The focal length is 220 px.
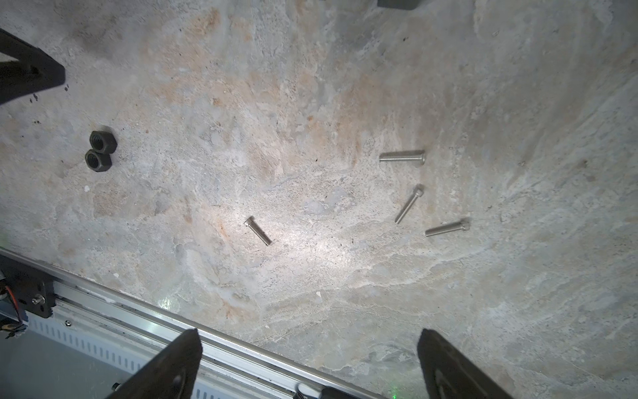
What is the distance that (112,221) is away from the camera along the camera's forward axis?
28.0 cm

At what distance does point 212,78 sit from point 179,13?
0.057m

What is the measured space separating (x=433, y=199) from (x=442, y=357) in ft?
0.508

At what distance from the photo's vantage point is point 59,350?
0.366 metres

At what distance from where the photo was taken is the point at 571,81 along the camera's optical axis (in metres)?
0.163

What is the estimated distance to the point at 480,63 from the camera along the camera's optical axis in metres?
0.170

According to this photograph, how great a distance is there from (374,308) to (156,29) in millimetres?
336

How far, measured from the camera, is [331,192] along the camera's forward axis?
21.8cm

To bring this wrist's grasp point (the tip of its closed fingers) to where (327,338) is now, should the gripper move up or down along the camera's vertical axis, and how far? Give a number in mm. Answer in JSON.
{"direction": "down", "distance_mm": 88}

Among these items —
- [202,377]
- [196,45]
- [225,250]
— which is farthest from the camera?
[202,377]

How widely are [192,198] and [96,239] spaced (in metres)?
0.162

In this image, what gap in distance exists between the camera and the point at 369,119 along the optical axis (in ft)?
0.638

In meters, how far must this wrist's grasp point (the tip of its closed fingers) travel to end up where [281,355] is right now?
0.228

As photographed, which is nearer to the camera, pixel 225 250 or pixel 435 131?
pixel 435 131

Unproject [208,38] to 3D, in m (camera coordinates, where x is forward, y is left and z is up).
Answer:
(0.202, 0.090, 0.149)

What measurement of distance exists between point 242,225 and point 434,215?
0.194 meters

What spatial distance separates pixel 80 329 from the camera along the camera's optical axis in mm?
340

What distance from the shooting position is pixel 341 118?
198 millimetres

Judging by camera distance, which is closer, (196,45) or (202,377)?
(196,45)

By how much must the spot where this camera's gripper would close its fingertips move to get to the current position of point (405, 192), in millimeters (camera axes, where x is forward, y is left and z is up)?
(110, -90, 69)

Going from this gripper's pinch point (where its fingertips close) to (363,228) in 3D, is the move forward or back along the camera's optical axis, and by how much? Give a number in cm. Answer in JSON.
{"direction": "forward", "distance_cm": 12.7}

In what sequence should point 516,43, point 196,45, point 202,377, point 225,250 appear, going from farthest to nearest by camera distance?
point 202,377, point 225,250, point 196,45, point 516,43

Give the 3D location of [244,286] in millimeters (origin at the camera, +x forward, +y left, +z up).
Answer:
(268, 77, -81)

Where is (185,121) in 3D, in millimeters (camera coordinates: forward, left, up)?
(227, 125, 88)

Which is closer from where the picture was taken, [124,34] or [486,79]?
[486,79]

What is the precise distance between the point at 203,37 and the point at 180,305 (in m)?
0.288

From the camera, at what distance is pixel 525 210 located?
19.0 cm
